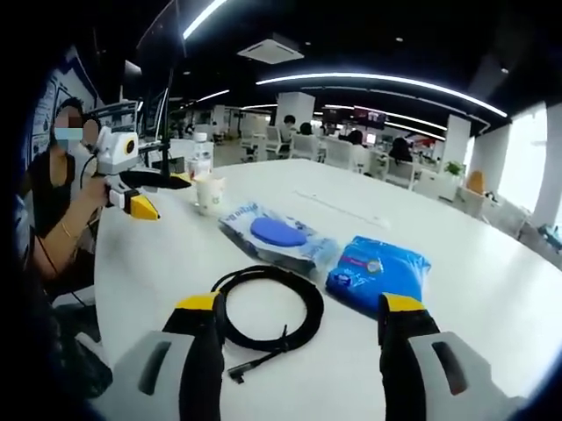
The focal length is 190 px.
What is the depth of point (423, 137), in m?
4.351
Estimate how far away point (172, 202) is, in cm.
43.0
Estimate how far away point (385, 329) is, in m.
0.074
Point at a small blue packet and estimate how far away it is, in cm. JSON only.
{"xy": [379, 272], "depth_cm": 21.3}
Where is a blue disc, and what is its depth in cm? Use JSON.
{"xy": [277, 235], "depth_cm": 32.0}
